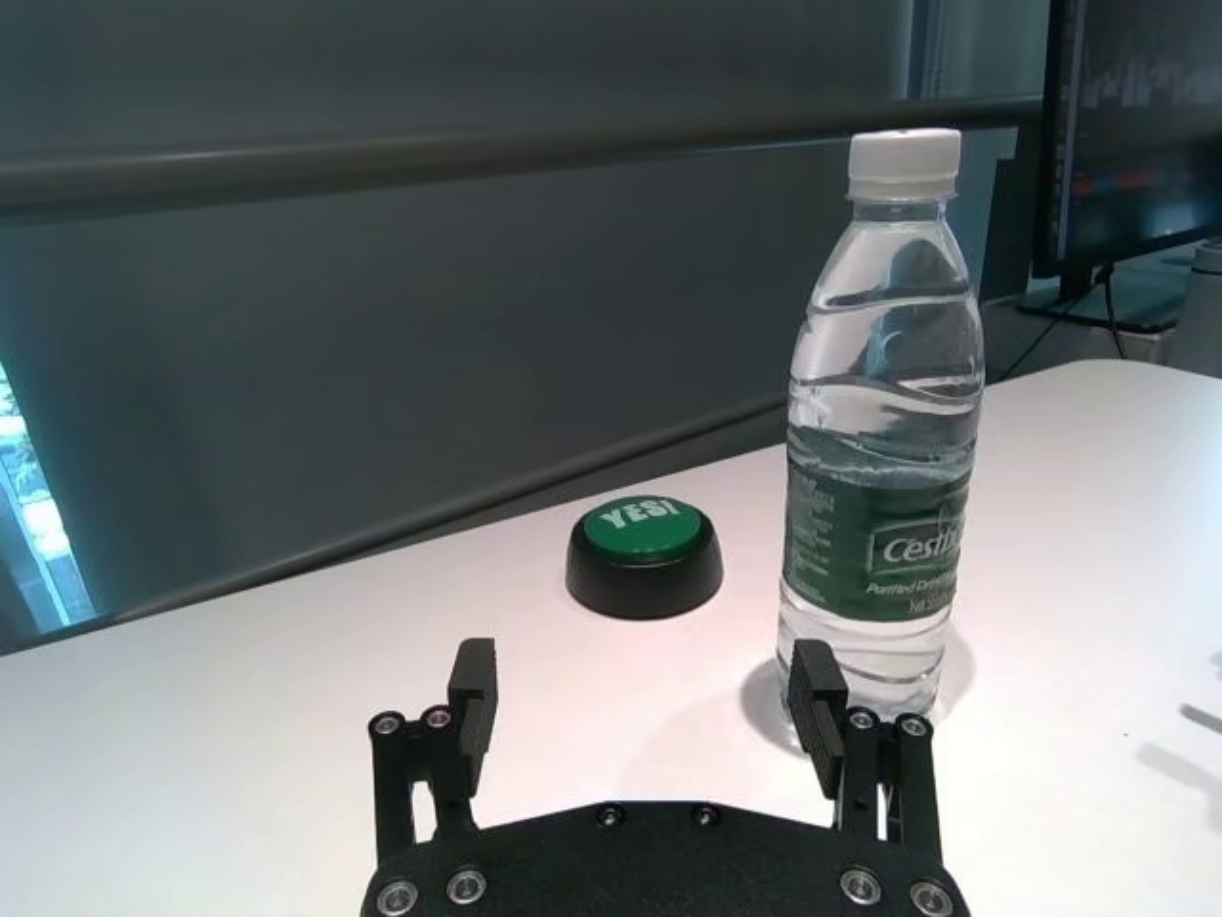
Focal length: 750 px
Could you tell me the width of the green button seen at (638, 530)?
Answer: Best guess: 61mm.
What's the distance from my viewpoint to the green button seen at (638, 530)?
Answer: Depth: 393mm.
